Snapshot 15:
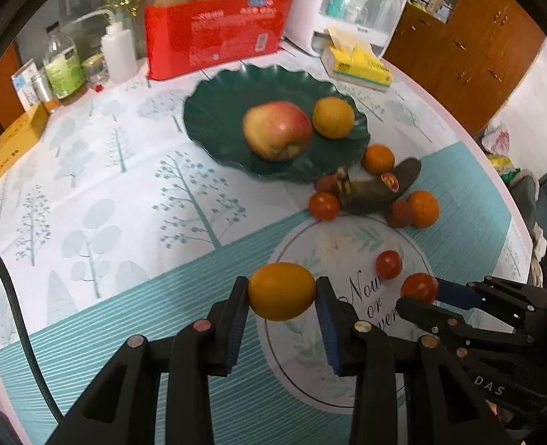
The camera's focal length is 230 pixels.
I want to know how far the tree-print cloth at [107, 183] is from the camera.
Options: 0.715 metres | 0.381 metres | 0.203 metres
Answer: 0.203 metres
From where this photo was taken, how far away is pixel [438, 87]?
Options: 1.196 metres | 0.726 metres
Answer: 1.196 metres
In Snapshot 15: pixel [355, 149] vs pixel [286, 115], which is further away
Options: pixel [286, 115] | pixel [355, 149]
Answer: pixel [355, 149]
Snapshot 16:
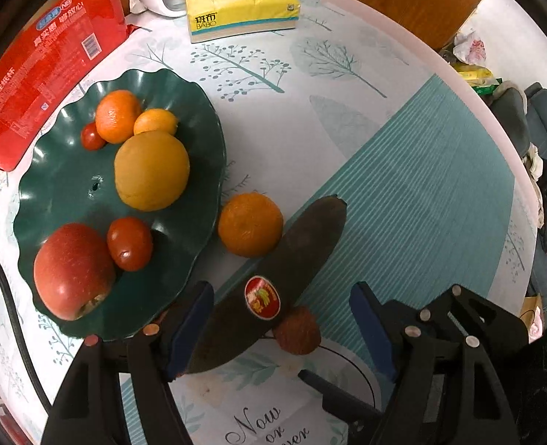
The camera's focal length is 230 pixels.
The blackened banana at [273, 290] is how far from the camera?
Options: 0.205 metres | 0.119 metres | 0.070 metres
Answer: 0.119 metres
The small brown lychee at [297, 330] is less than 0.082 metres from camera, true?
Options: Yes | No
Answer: No
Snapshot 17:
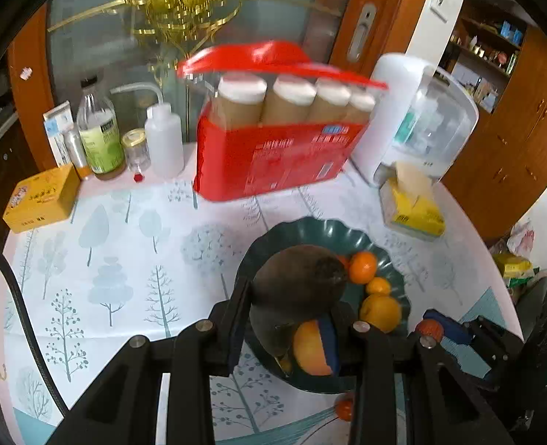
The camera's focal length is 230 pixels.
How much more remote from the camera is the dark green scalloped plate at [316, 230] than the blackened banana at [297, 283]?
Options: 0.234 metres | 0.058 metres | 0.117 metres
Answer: 0.234 metres
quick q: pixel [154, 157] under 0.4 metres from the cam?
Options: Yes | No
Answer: Yes
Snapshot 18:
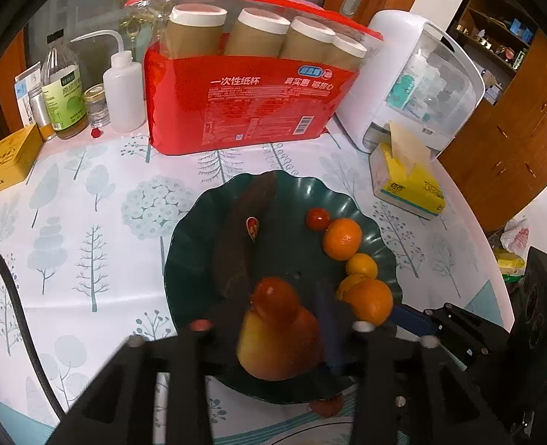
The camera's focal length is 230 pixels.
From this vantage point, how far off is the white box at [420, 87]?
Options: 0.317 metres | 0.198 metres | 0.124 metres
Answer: 0.317 metres
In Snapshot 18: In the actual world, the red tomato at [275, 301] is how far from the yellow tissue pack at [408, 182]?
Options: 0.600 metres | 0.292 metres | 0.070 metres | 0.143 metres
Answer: 0.292 metres
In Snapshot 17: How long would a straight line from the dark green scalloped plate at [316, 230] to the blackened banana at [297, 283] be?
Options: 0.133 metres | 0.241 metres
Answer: 0.241 metres
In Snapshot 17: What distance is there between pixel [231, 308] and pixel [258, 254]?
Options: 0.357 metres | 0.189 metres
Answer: 0.189 metres
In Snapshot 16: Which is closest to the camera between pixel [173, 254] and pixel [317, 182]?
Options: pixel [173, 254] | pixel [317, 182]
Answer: pixel [173, 254]
